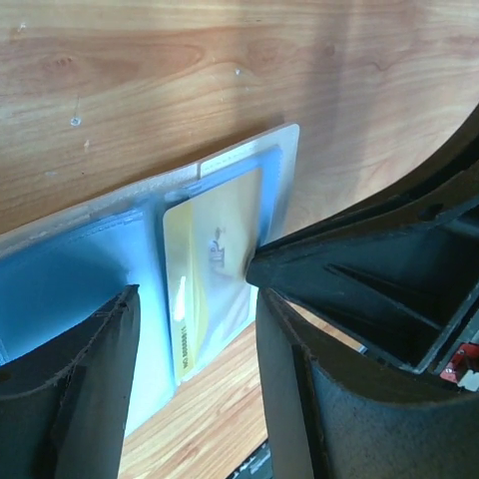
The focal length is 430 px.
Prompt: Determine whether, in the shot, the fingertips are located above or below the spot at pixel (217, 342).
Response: Above.

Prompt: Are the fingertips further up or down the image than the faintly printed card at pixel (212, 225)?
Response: Down.

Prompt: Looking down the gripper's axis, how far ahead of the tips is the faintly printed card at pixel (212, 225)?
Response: About 3.4cm.

